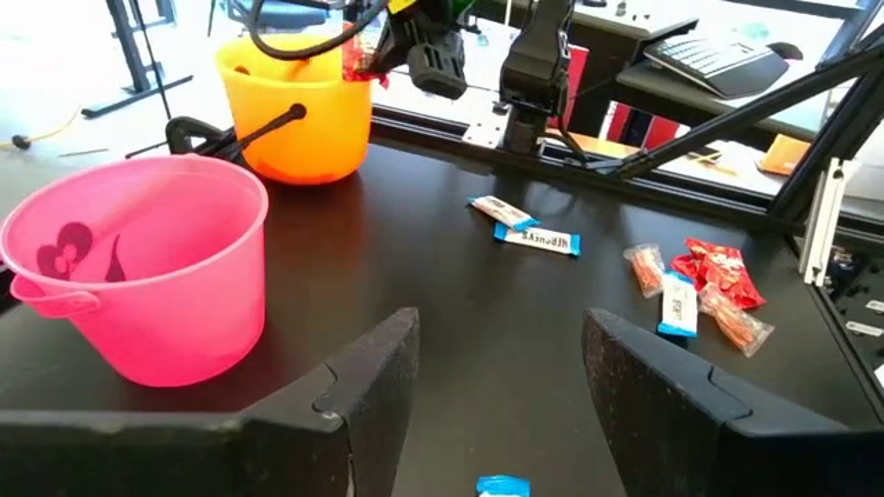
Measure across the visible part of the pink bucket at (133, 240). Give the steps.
Physical size ≈ 15.9 cm
Opposite edges: (133, 160), (133, 380)
Size in the image = 380 - 160 = 220 px
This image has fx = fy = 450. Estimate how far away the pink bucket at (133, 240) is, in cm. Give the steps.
Depth = focal length · physical size / size in the image = 450 · 15.9 / 220 = 32.5 cm
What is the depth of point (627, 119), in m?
1.373
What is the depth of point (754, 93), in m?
0.845
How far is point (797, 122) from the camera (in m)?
0.710
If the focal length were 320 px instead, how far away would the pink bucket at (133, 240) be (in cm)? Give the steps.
Depth = focal length · physical size / size in the image = 320 · 15.9 / 220 = 23.1 cm
